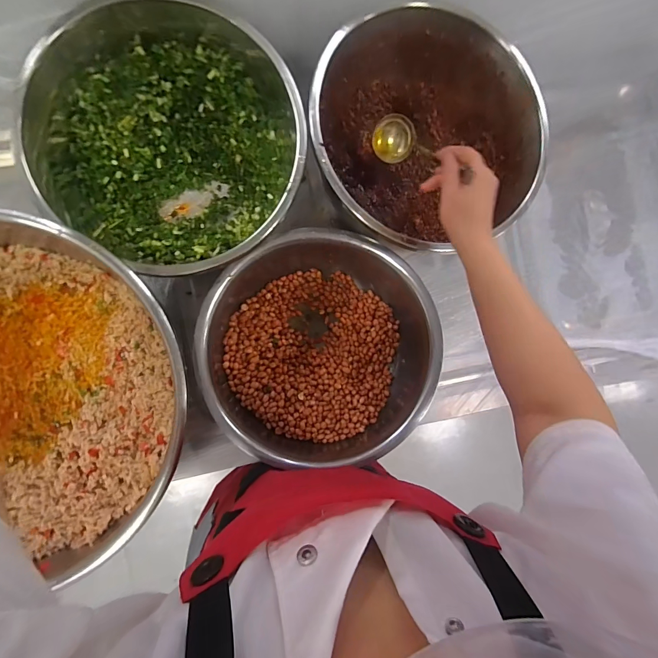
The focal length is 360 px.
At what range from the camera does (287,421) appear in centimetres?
54.6

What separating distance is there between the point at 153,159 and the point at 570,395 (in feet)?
2.117

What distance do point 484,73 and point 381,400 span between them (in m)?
0.537

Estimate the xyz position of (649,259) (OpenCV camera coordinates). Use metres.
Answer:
(0.637, -0.134, 0.737)

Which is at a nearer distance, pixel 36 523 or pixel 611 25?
pixel 36 523

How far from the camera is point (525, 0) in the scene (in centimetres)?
59.5

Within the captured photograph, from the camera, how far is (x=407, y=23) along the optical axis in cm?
54.6

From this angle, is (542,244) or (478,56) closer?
(478,56)

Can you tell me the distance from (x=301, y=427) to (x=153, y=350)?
0.243m

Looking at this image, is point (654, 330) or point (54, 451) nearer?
point (54, 451)

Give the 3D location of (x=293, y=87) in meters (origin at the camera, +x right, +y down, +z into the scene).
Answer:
(-0.048, -0.313, 0.488)

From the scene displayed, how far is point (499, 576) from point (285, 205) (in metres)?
0.444

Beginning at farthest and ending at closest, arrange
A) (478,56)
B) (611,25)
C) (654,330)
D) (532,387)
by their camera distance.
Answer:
(654,330), (611,25), (478,56), (532,387)

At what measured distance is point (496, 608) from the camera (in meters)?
0.197

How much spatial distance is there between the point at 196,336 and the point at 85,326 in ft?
0.501

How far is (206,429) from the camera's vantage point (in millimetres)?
594

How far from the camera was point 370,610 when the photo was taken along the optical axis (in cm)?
21.6

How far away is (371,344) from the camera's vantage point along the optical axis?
60.5 centimetres

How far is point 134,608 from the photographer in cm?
23.0

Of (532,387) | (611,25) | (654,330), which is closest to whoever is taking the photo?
(532,387)

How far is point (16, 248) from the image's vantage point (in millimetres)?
478

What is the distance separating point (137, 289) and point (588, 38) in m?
0.819

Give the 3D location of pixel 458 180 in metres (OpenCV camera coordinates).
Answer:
(0.142, -0.161, 0.408)
